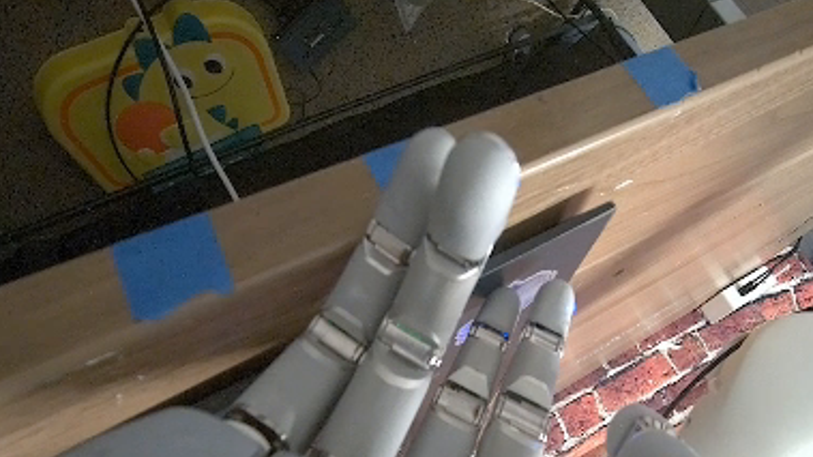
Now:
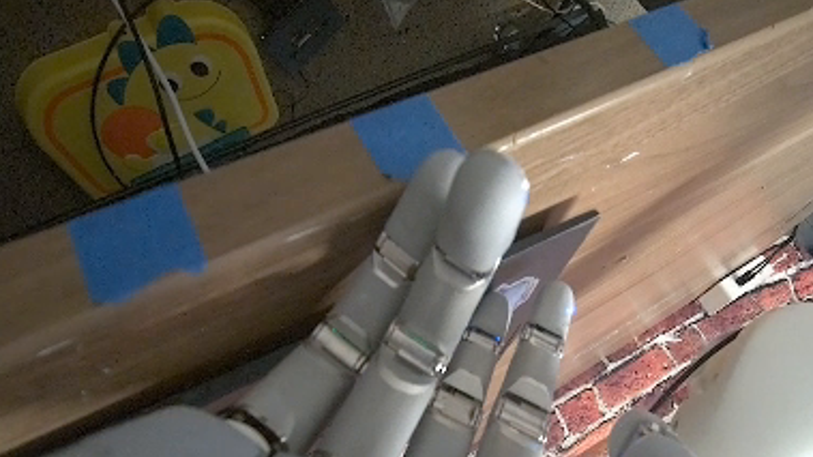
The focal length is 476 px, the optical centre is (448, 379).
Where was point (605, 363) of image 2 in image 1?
[607, 368]
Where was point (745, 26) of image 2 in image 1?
[732, 69]
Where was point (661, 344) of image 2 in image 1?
[663, 350]
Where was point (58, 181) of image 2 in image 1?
[73, 173]
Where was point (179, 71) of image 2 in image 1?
[193, 69]
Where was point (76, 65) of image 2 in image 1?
[93, 60]
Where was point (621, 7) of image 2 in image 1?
[631, 13]
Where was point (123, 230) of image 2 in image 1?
[161, 254]
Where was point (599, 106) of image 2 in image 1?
[592, 144]
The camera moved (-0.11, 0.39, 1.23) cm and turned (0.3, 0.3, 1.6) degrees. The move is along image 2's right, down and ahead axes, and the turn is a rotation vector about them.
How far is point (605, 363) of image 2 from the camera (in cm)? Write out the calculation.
Same point in image 1: (607, 368)
Lens distortion: small
Corrected for the turn = (607, 368) rotated by (-0.3, -0.3, -1.6) degrees = (604, 366)
Disparity in y = 366 − 363 = 3 px, too small to triangulate
Depth by eye ≈ 96.8 cm
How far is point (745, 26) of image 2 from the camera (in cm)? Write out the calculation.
Same point in image 1: (732, 69)
Lens distortion: small, but non-square pixels can throw off triangulation
Depth by eye ≈ 15.1 cm
